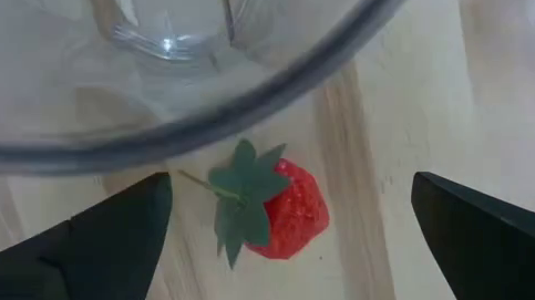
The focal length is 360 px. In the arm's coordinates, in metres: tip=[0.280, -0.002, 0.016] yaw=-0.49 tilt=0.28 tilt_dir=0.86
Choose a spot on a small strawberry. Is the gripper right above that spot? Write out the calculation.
Small strawberry: pixel (270, 209)
Going straight down, the gripper lands at: (294, 174)
Error right in the picture ≈ -0.009 m
Error up in the picture ≈ -0.011 m
Picture right, in the arm's axes = (cos(yaw), sin(yaw)) = (cos(-0.49), sin(-0.49)) = (0.882, -0.471)
Picture up, in the arm's axes = (-sin(yaw), cos(yaw)) = (0.471, 0.882)
Move = error right × picture right + error up × picture up = -0.009 × (0.882, -0.471) + (-0.011) × (0.471, 0.882) = (-0.013, -0.005) m
Goal = tip + move = (0.280, -0.002) + (-0.013, -0.005) = (0.267, -0.007) m
Length of the move = √((-0.013)² + (-0.005)²) = 0.014 m
Lined up (within 0.02 m)? 0.014 < 0.02, so yes
